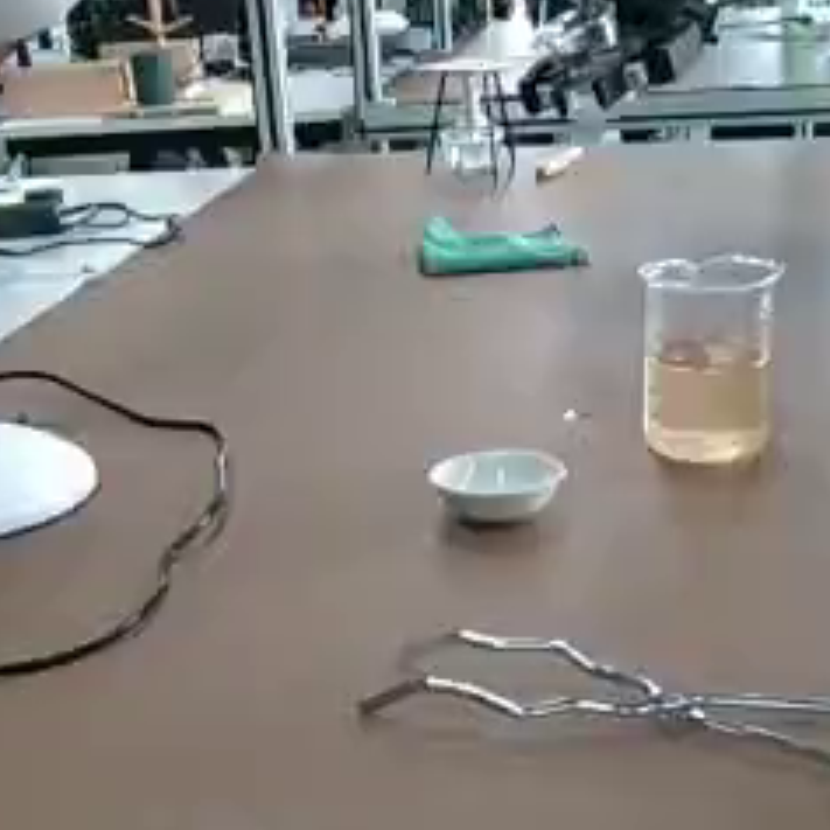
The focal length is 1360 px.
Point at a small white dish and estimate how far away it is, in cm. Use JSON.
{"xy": [506, 485], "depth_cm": 67.6}
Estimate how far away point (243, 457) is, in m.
0.80
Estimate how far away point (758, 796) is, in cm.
45.5
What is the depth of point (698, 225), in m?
1.32
